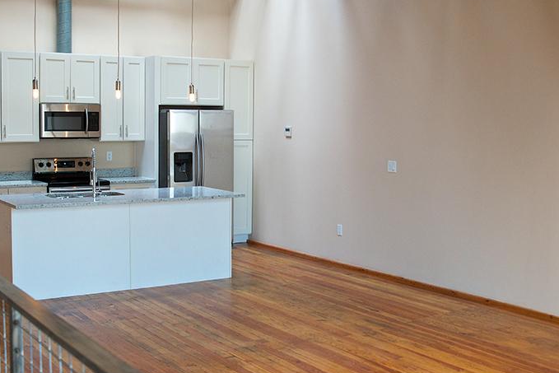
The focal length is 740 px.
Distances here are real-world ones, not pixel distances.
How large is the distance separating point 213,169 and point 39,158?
201cm

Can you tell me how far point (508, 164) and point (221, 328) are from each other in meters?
2.71

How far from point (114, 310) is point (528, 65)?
3829 mm

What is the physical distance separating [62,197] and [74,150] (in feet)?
7.42

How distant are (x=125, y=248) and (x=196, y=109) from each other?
276 cm

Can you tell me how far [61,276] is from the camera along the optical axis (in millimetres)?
6277

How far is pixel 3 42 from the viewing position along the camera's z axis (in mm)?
8215

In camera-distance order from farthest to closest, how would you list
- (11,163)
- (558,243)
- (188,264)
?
1. (11,163)
2. (188,264)
3. (558,243)

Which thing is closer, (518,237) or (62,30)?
(518,237)

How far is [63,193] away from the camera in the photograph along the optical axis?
7.05 meters

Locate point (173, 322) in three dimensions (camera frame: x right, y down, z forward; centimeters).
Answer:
(-80, 102, 555)

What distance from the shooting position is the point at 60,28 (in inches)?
330

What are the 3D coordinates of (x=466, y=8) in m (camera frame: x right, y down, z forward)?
(1.61, -1.53, 6.47)

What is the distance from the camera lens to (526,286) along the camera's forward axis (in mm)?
6070

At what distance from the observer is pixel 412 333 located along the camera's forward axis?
5.42 metres

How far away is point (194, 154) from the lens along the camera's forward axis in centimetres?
869

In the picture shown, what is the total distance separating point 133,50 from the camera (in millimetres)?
9064

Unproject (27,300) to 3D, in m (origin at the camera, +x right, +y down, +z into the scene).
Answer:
(-0.76, 0.35, 2.22)

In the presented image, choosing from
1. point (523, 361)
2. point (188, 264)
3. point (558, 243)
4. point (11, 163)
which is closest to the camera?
point (523, 361)

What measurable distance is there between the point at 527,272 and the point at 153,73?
477 cm

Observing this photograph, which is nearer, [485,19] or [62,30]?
[485,19]

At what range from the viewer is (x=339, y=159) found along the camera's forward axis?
7945 mm

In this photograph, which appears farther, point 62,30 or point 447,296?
point 62,30
